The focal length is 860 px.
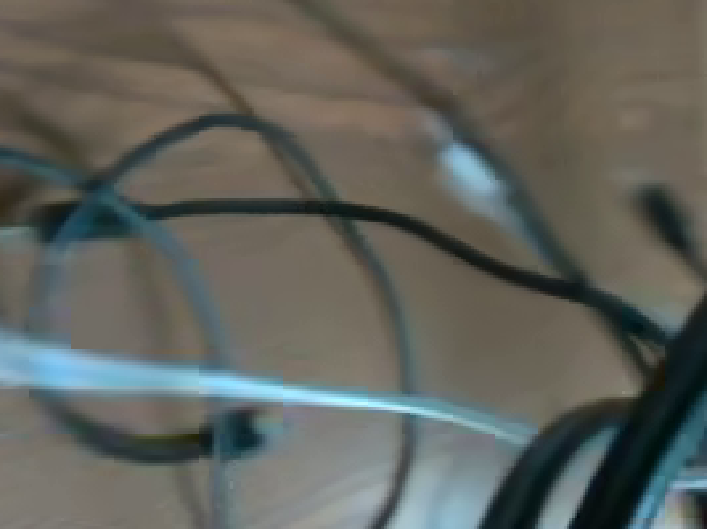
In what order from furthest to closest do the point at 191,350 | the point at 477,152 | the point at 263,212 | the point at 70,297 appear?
the point at 477,152 → the point at 263,212 → the point at 191,350 → the point at 70,297

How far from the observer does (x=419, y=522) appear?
460 millimetres

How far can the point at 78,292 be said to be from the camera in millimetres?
297

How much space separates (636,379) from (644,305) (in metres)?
0.07

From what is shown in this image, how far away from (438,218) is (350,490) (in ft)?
0.51

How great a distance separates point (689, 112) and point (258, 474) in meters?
0.67

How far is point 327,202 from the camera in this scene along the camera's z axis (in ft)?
1.31

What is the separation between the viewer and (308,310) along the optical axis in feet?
1.27

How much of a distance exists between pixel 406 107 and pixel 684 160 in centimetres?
49.5

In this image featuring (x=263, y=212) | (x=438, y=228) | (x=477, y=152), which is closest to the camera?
(x=263, y=212)

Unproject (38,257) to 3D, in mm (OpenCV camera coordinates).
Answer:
(-98, -2, 286)

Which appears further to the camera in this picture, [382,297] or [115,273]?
[382,297]

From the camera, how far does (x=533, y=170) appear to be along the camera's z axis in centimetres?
56.8

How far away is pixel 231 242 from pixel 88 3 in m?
0.10

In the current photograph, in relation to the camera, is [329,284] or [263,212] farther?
[329,284]

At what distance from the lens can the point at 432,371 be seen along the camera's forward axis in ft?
1.54

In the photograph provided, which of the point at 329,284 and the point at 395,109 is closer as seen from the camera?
the point at 329,284

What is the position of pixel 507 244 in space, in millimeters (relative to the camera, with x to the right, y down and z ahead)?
(98, -12, 538)

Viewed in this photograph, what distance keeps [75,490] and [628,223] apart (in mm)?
545

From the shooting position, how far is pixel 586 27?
63.6 centimetres

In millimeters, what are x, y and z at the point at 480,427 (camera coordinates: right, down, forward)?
(78, 99, 513)

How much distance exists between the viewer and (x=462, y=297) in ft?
1.63

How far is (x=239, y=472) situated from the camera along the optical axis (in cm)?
35.4
